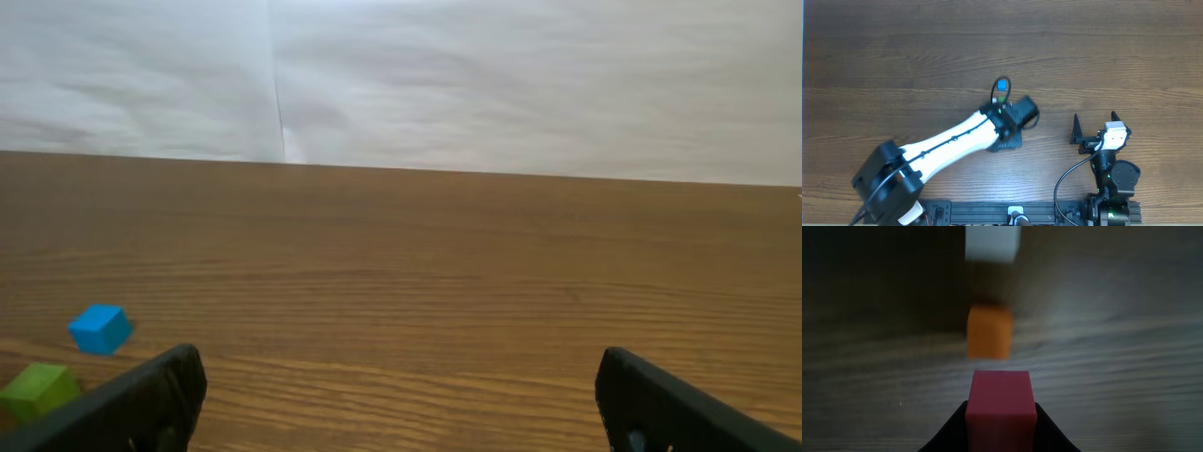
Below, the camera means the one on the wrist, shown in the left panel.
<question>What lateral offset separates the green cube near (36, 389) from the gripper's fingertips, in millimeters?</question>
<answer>left by 232 mm</answer>
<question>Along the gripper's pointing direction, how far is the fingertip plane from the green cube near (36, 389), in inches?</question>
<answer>4.0 in</answer>
